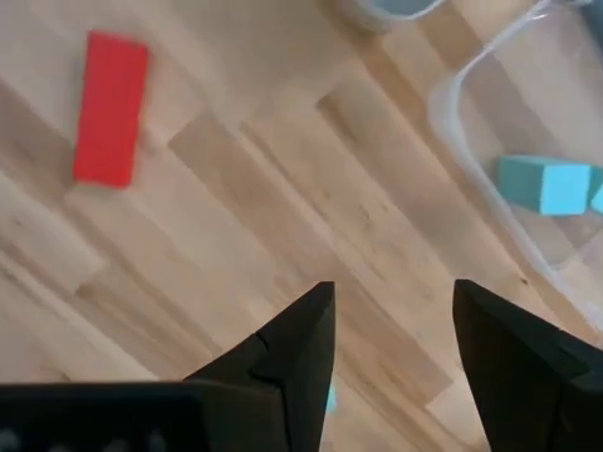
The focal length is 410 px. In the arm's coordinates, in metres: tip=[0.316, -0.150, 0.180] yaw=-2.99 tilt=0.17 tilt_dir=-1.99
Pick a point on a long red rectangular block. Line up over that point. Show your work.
Long red rectangular block: at (117, 64)
Going straight down, the gripper lands at: (352, 196)
Gap right in the image ≈ -0.144 m
Gap up in the image ≈ 0.086 m
Image right, in the arm's axes = (cos(yaw), sin(yaw)) = (cos(-2.99), sin(-2.99)) = (-0.989, -0.151)
Image up, in the arm's axes = (-sin(yaw), cos(yaw)) = (0.151, -0.989)
Move = gap right * image right + gap up * image up = -0.144 * (-0.989, -0.151) + 0.086 * (0.151, -0.989) = (0.155, -0.063) m
Goal = tip + move = (0.316, -0.150) + (0.155, -0.063) = (0.471, -0.213) m
Distance to move = sqrt(0.155^2 + (-0.063)^2) = 0.167 m
Already lined up (within 0.02 m)? 0.167 >= 0.02, so no
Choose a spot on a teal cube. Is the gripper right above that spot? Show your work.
Teal cube: at (544, 183)
Going straight down, the gripper lands at: (352, 196)
Gap right in the image ≈ 0.112 m
Gap up in the image ≈ 0.015 m
Image right, in the arm's axes = (cos(yaw), sin(yaw)) = (cos(-2.99), sin(-2.99)) = (-0.989, -0.151)
Image up, in the arm's axes = (-sin(yaw), cos(yaw)) = (0.151, -0.989)
Move = gap right * image right + gap up * image up = 0.112 * (-0.989, -0.151) + 0.015 * (0.151, -0.989) = (-0.109, -0.032) m
Goal = tip + move = (0.316, -0.150) + (-0.109, -0.032) = (0.207, -0.182) m
Distance to move = sqrt((-0.109)^2 + (-0.032)^2) = 0.114 m
Lined up (within 0.02 m)? 0.114 >= 0.02, so no
